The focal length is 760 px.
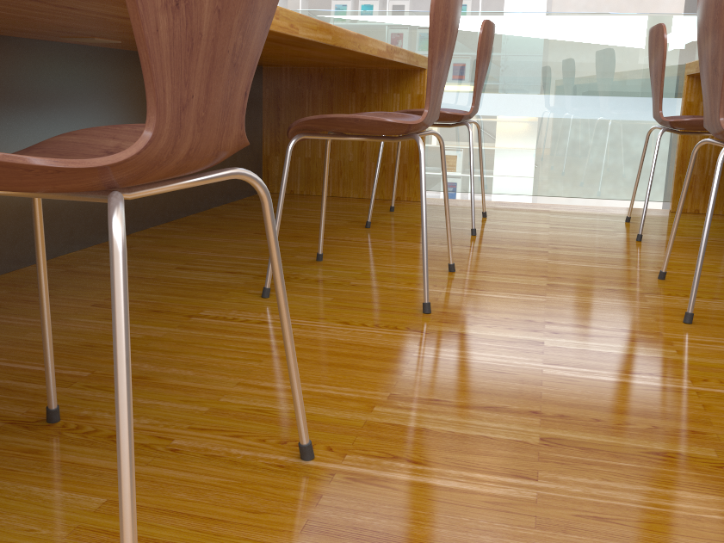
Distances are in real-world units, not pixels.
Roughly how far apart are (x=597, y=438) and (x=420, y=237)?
1.48m

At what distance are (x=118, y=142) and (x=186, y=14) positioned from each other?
0.32 metres

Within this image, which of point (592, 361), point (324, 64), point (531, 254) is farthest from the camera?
point (324, 64)

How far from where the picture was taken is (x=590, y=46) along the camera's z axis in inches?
124

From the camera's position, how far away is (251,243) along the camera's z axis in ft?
7.46

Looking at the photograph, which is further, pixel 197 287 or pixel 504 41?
pixel 504 41

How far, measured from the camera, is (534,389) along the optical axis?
120 cm

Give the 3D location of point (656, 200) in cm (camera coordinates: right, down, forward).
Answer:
(125, -30, 325)

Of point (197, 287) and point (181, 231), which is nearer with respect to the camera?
point (197, 287)

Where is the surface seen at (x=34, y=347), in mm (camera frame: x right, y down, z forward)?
(-568, 131, 1323)

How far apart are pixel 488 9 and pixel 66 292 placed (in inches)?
400

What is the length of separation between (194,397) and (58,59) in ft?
4.03

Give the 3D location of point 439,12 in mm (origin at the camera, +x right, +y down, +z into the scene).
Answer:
(154, -517, 1513)

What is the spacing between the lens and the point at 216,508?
834mm

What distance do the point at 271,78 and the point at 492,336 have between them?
2194mm

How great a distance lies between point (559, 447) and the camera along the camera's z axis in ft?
3.30

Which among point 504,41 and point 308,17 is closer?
point 308,17

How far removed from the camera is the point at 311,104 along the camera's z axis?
3.30 meters

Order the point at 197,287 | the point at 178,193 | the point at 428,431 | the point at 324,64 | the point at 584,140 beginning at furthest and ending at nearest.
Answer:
the point at 584,140, the point at 324,64, the point at 178,193, the point at 197,287, the point at 428,431

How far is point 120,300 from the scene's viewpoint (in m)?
0.55

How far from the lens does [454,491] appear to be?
89cm

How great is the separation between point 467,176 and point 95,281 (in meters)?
1.96

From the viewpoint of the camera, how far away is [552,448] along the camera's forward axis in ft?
3.29
